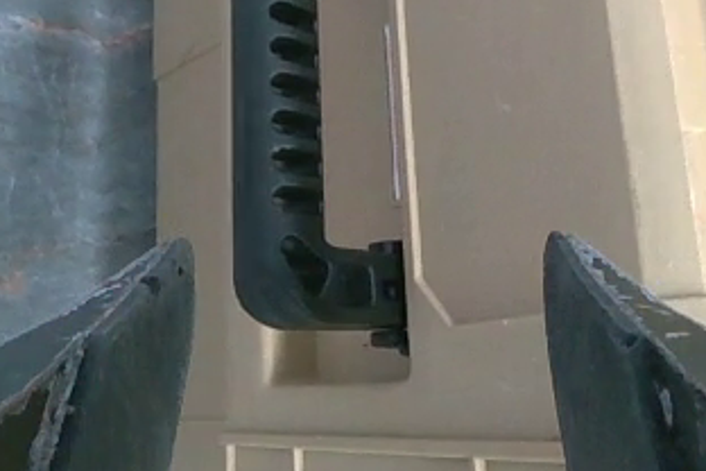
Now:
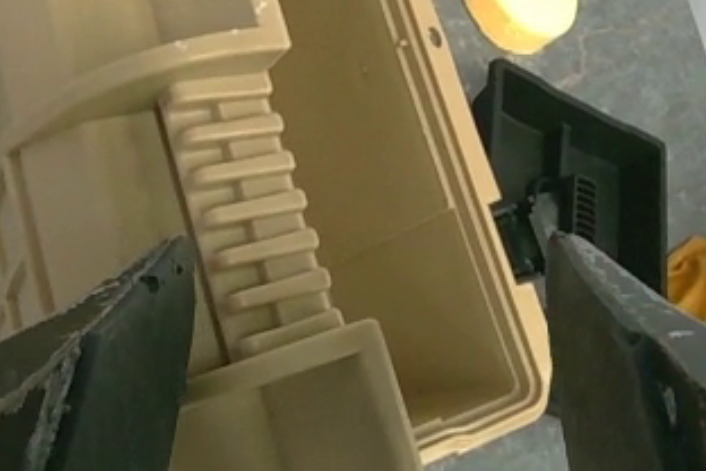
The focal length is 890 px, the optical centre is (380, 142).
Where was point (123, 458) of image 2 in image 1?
on the gripper
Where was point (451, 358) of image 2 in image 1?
out of view
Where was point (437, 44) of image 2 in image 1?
hidden
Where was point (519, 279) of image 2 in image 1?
out of view
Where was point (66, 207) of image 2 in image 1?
out of view
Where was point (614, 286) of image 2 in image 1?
on the gripper
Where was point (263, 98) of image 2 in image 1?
out of view
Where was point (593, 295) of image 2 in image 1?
on the gripper
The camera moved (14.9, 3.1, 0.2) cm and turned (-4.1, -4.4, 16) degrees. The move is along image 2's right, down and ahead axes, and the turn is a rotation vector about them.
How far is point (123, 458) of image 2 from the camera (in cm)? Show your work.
Same point in image 1: it moves with the camera, so can't triangulate
Depth by eye ≈ 10.9 cm
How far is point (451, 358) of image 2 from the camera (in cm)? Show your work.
Same point in image 1: out of view, so can't triangulate
Depth by eye ≈ 51.9 cm
